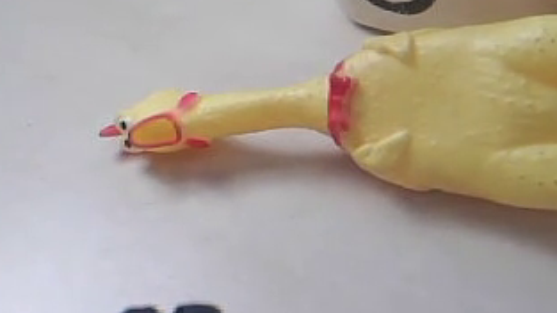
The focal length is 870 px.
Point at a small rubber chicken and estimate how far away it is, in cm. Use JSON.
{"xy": [486, 111], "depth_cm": 42.2}
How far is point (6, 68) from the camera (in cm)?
69.1
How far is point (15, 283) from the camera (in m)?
0.498
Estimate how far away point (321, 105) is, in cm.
48.1
